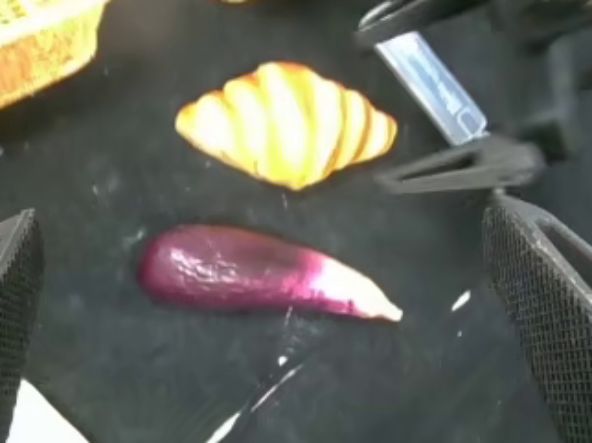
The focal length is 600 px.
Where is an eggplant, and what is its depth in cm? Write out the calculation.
Position in the image: (212, 265)
Edges: (269, 308), (273, 237)
Apparent size = √((273 − 269)² + (308 − 237)²) = 71 px
Physical size ≈ 4.0 cm
Distance from the camera = focal length × physical size ÷ apparent size = 600 × 4.0 ÷ 71 = 33.8 cm
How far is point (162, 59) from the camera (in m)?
0.39
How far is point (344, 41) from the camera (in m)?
0.45
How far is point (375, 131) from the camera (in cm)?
40.0
